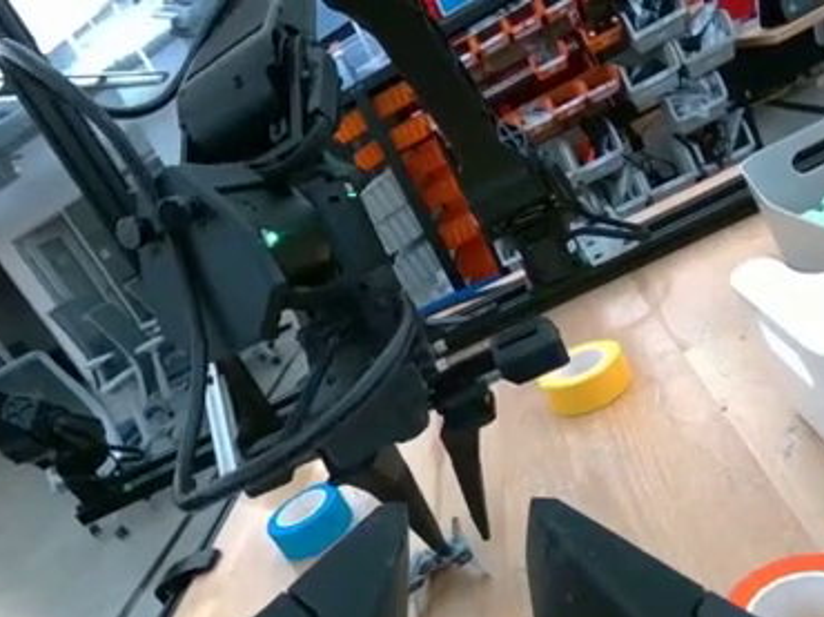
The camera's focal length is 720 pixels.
Prompt: The spot occupied by the orange tape at (x=816, y=589) is where the yellow roll at (x=586, y=382) needs to end up; what move in the camera's left/right, up/down and forward/back directions gets it there?
A: left by 2.3 cm, down by 8.3 cm, back by 22.8 cm B: left by 2.3 cm, up by 8.3 cm, back by 22.8 cm C: right by 2.3 cm, up by 8.3 cm, back by 22.8 cm D: right by 2.3 cm, down by 8.3 cm, back by 22.8 cm
Response: D

Prompt: Would the gripper, opening to 8 cm, be too small for the yellow roll?
A: No B: Yes
Response: A

